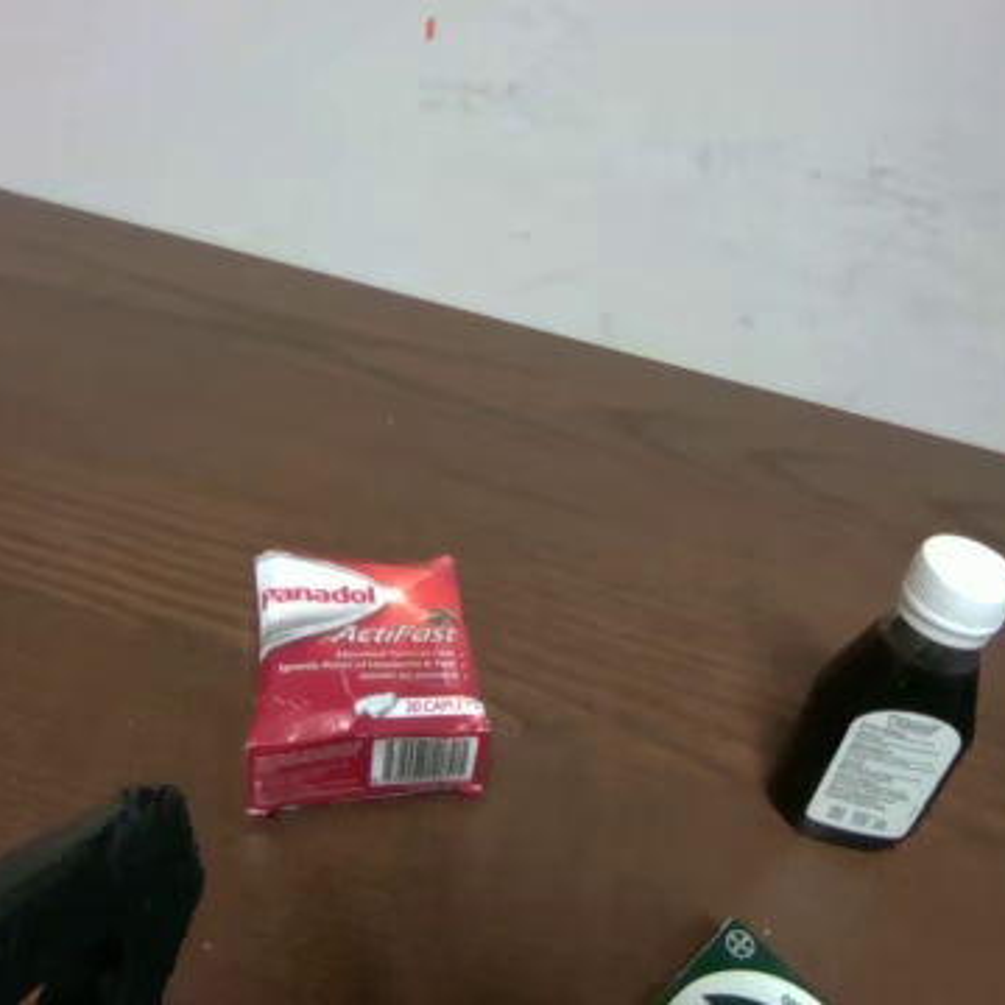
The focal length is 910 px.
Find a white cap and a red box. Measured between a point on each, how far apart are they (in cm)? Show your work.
White cap: at (961, 587), depth: about 25.5 cm
Red box: at (369, 730), depth: about 26.5 cm
Gap in the image plane: about 17.5 cm
Depth gap = 26.5 - 25.5 = 1.0 cm
Straight-line distance = sqrt(gap in the image plane^2 + depth gap^2) = sqrt(17.5^2 + 1.0^2) = 17.5 cm
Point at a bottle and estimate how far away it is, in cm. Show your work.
Position in the image: (886, 727)
Opposite edges: (834, 659), (974, 729)
Size in the image = sqrt((974 - 834)^2 + (729 - 659)^2) = 157 px
Real size: about 4.6 cm
Distance from the camera = focal length * real size / size in the image = 910 * 4.6 / 157 = 26.7 cm
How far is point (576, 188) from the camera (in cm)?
56.7
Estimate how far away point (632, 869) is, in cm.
28.3
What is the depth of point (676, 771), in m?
0.320
